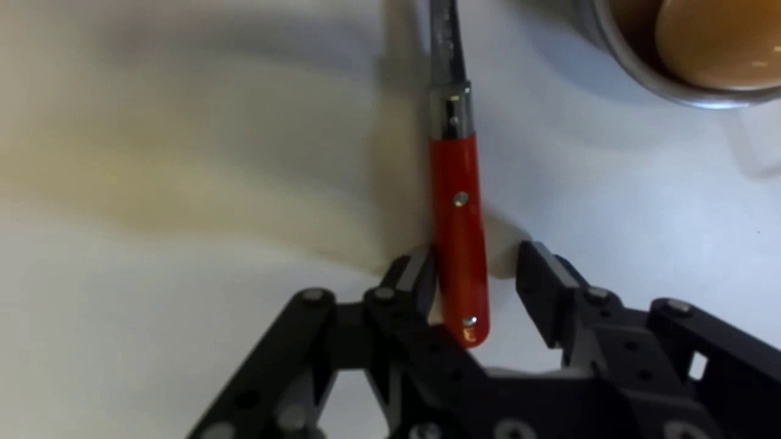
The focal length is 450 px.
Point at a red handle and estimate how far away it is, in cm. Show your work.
Location: (460, 225)
Edge pixels: (435, 243), (484, 239)
Apparent span = sqrt((484 - 435)**2 + (243 - 239)**2) = 49 px
True span ~ 1.6 cm
Depth = focal length * true span / apparent span = 450 * 1.6 / 49 = 14.7 cm
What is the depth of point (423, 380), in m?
0.091
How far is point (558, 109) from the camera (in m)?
0.150
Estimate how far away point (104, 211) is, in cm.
14.9
